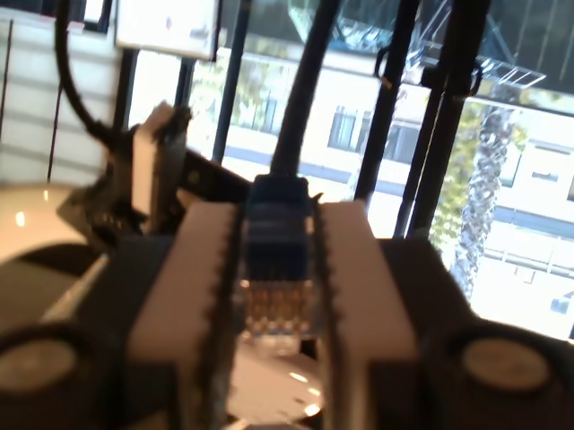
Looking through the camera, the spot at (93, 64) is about 212 cm away.
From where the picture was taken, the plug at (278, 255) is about 10 cm away.
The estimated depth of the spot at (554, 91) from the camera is 265 cm.
